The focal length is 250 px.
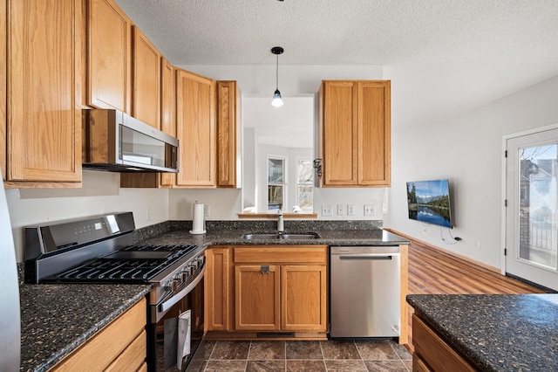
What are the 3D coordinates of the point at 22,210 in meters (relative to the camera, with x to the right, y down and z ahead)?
(-1.25, 0.12, 1.21)

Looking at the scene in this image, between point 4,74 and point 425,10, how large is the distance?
2400mm

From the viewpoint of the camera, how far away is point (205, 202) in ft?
8.79

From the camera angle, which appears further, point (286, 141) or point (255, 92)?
point (286, 141)

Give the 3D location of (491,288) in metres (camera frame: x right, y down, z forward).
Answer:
(2.86, 1.38, 3.35)

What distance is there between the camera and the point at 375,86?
2359mm

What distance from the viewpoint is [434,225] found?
5410 mm

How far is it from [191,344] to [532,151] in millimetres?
4587

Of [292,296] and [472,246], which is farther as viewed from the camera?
[472,246]

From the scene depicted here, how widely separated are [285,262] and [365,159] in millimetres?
1205

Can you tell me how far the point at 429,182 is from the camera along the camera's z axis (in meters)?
5.33

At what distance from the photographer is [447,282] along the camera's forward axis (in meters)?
3.58

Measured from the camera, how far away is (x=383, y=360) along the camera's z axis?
1938 mm

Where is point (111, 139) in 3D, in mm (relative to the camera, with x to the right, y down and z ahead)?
(-833, -231, 1235)

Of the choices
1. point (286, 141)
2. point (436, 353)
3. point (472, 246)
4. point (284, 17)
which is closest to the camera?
point (436, 353)

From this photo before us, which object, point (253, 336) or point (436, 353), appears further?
point (253, 336)

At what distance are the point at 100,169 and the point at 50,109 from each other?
778mm

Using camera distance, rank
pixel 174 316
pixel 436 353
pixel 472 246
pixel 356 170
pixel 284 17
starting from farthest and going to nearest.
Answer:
pixel 472 246
pixel 356 170
pixel 284 17
pixel 174 316
pixel 436 353

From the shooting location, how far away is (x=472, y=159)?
4434 mm

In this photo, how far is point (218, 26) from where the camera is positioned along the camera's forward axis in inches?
79.8

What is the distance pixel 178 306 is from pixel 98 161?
2.91 feet

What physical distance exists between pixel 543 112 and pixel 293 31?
3.50 meters

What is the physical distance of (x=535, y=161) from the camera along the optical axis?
331cm
